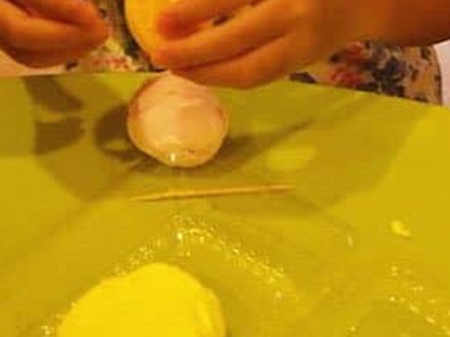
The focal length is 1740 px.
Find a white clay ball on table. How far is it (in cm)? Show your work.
Position in the image: (177, 121)
Edge pixels: (131, 102), (223, 140)
Apparent size = √((223 - 131)² + (140 - 102)²) = 100 px
Actual size ≈ 4.0 cm
Distance = focal length · actual size / apparent size = 1740 · 4.0 / 100 = 69.6 cm
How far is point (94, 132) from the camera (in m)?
0.73
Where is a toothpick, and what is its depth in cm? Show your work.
Position in the image: (212, 193)
Edge pixels: (131, 197), (290, 186)
Apparent size = √((290 - 131)² + (197 - 186)²) = 159 px
Actual size ≈ 6.3 cm
Distance = focal length · actual size / apparent size = 1740 · 6.3 / 159 = 68.9 cm
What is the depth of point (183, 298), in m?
0.63
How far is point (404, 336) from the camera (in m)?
0.62
